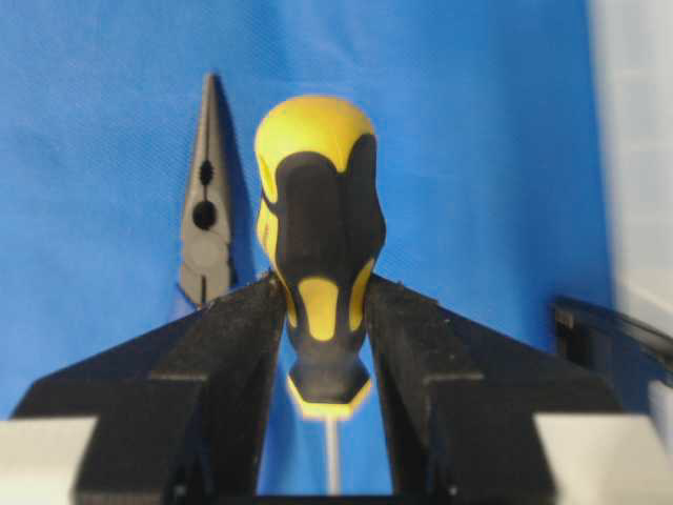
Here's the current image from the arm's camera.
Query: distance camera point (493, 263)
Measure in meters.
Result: around 0.243m
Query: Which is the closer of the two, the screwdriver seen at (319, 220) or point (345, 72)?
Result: the screwdriver seen at (319, 220)
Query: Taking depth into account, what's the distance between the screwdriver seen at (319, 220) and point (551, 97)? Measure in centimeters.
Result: around 14.6cm
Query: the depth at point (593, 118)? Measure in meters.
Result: around 0.234m
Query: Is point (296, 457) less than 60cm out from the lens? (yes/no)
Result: yes
